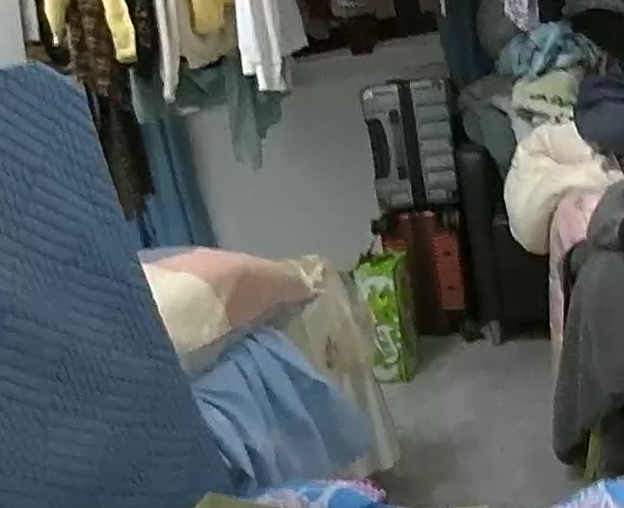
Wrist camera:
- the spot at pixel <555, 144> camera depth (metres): 1.322
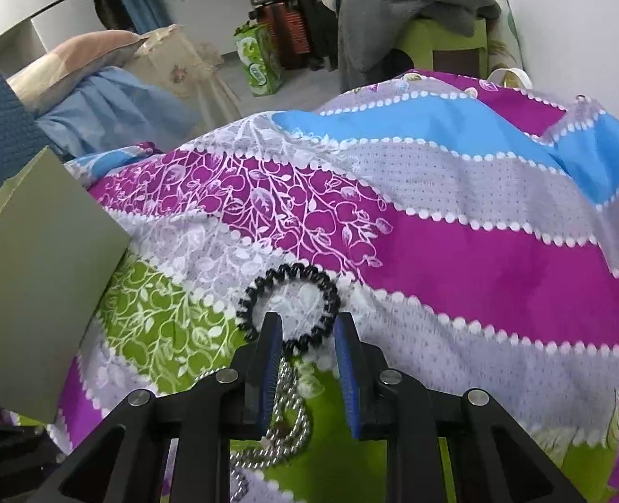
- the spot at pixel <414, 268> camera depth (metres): 0.148
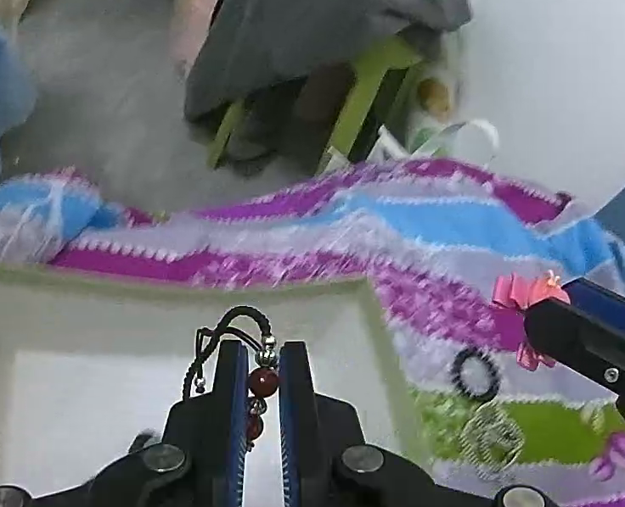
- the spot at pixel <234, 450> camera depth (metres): 0.085
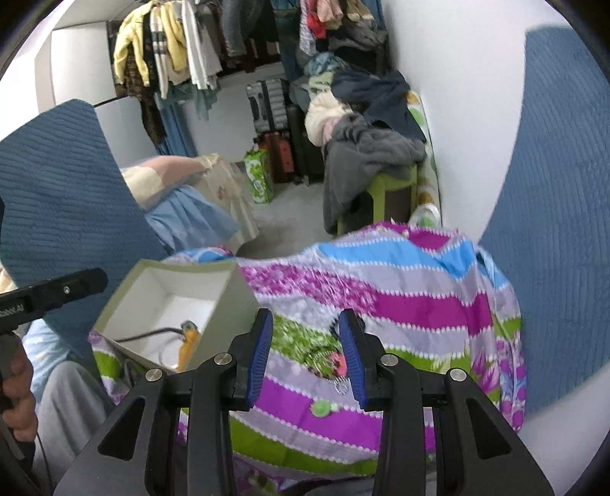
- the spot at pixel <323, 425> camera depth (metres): 0.232
